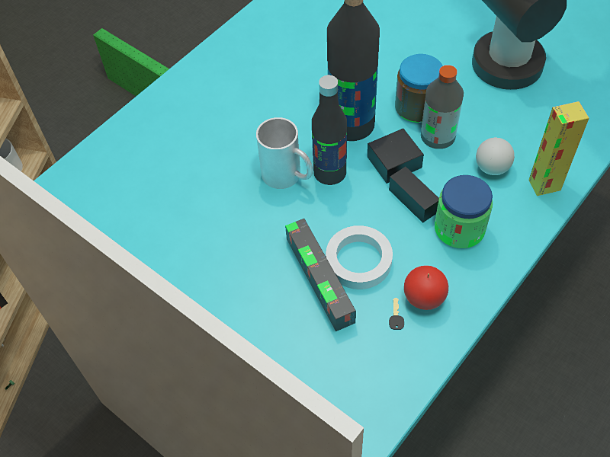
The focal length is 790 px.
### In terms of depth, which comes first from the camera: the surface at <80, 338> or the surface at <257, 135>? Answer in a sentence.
In the comparison between the surface at <80, 338> and the surface at <257, 135>, the closer to the camera is the surface at <257, 135>.

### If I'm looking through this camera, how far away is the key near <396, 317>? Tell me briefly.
The depth of the key near <396, 317> is 4.1 ft.

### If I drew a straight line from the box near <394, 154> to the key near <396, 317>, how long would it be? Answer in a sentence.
A string stretched from the box near <394, 154> to the key near <396, 317> would measure 1.0 ft.

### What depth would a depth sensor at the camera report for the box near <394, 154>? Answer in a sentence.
The picture puts the box near <394, 154> at a depth of 4.6 ft.

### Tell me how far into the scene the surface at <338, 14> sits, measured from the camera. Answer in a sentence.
From where the picture was taken, the surface at <338, 14> is about 4.2 ft away.

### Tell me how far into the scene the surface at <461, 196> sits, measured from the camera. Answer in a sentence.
The camera sees the surface at <461, 196> at a depth of 4.2 ft.

